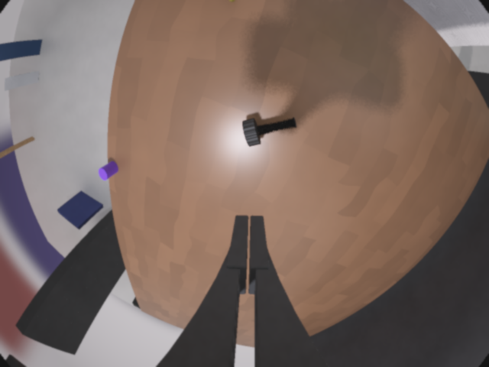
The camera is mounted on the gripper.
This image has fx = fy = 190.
If the hand keeps moving straight where it points, how far until the fingertips are level with the bolt?
A) 0.093 meters
B) 0.010 meters
C) 0.044 meters
D) 0.021 meters

A

Needed: the hand-frame displacement taking the fingertips to the cylinder.
A) left: 0.218 meters, then up: 0.003 meters, then forward: 0.131 meters
B) right: 0.218 meters, then up: 0.003 meters, then forward: 0.131 meters

A

From the wrist cam's point of view, where is the bolt relative to the gripper's aim, horizontally and vertically?
A) right: 0.003 meters, then up: 0.050 meters
B) right: 0.003 meters, then down: 0.050 meters

A

Should the end effector go left or right so it's aligned with point (335, 186)?
A) right
B) left

A

What is the forward (approach-axis) distance from the jaw tips to point (398, 271)?
A) 0.136 meters
B) 0.253 meters

A

Under 0.4 meters from my fingertips to point (267, 13)?
A) No
B) Yes

B

